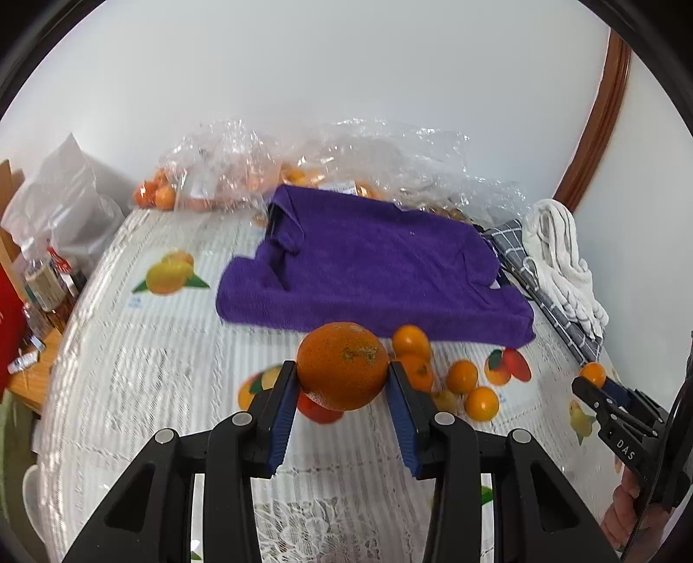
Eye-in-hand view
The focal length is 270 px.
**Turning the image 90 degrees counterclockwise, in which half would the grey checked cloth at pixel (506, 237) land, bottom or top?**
Top

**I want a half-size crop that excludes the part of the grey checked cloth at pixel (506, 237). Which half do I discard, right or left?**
Right

